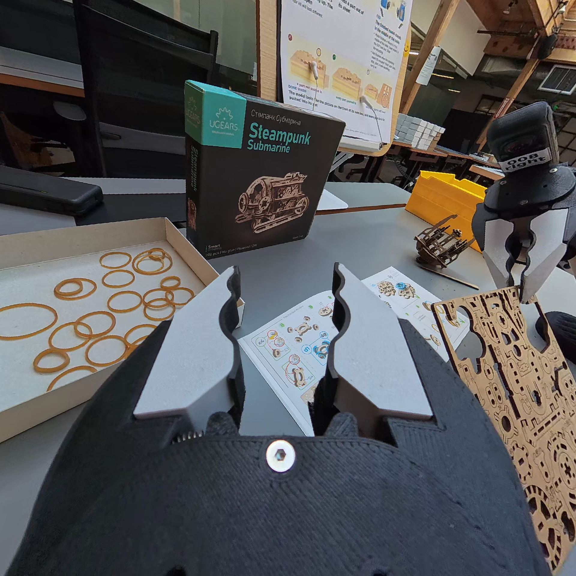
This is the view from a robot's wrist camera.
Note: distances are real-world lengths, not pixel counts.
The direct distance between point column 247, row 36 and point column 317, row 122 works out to 4.58 m.
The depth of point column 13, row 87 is 0.99 m.
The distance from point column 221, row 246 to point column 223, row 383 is 0.26 m.
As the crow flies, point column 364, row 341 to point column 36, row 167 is 2.57 m.
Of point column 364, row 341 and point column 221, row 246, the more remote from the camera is point column 221, row 246.
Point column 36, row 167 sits 1.70 m from the camera.
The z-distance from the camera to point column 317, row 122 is 0.28 m.
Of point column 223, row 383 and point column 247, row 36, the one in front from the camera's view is point column 223, row 383.
